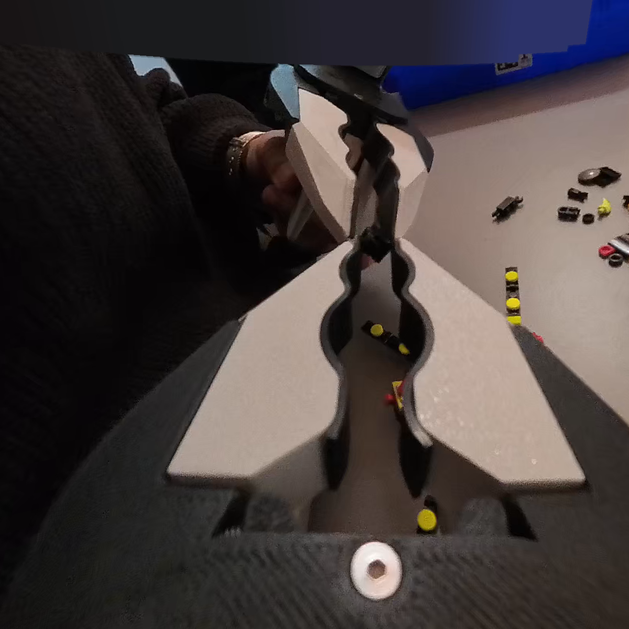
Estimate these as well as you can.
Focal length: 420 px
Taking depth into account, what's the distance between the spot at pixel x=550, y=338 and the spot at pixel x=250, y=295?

about 192 millimeters

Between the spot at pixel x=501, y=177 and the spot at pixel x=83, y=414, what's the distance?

about 334 millimeters

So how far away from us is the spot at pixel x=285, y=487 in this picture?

about 71 millimeters

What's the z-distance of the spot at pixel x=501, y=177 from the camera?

about 337 millimeters

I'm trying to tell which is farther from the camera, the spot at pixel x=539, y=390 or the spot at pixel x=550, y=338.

the spot at pixel x=550, y=338

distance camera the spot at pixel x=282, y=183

about 248 millimeters

